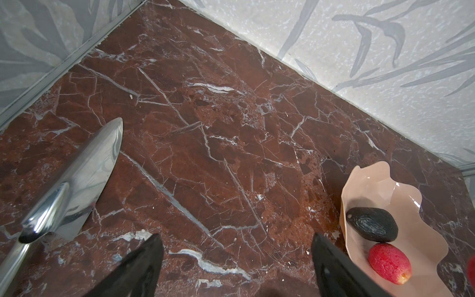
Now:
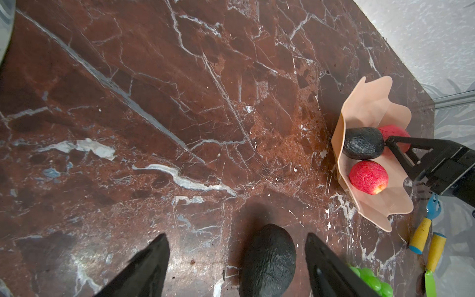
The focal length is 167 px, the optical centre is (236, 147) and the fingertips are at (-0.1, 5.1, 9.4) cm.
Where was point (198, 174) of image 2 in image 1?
[218, 257]
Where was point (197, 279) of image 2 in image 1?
out of view
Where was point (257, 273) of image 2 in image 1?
out of view
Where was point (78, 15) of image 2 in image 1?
[150, 148]
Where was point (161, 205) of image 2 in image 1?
[186, 287]
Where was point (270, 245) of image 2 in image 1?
out of view
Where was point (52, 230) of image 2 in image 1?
out of view
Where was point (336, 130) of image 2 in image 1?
[340, 213]
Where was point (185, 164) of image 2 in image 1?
[207, 249]
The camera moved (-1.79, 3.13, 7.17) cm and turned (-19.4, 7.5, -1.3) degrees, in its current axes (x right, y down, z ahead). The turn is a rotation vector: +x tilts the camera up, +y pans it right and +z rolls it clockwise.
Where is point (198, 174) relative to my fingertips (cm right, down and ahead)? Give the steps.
Same point in image 1: (218, 257)
Lens distortion: small, but non-square pixels can throw off triangulation
Depth by eye ≈ 20.6 cm
Right of the camera ≈ -4.7 cm
Down from the camera ≈ 3.0 cm
Offset = (right, down, depth) − fingertips = (-4.7, 3.0, 20.6) − (-0.1, 5.1, 9.4) = (-4.6, -2.1, 11.2) cm
Between the fingers? no
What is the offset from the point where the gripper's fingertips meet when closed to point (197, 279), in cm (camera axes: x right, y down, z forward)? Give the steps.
Same point in image 1: out of view, so can't triangulate
Depth by eye ≈ 19.8 cm
Right of the camera ≈ -4.7 cm
Down from the camera ≈ 14.7 cm
Offset = (right, down, depth) − fingertips = (-4.7, 14.7, 19.8) − (-0.1, 5.1, 9.4) = (-4.6, 9.6, 10.4) cm
Between the fingers? no
